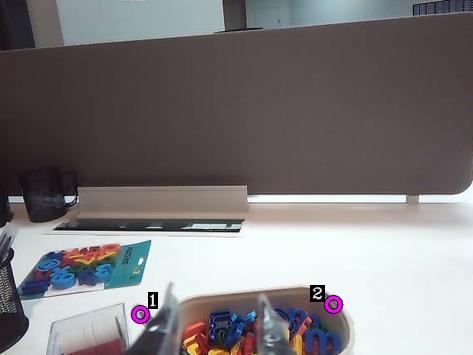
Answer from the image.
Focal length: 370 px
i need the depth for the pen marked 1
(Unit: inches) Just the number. 15.1
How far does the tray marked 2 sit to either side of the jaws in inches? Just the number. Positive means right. +3.6
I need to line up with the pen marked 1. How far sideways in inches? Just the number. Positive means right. -4.2
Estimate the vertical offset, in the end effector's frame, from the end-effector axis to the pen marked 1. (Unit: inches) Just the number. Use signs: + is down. +10.0
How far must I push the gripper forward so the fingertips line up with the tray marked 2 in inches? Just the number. 7.6
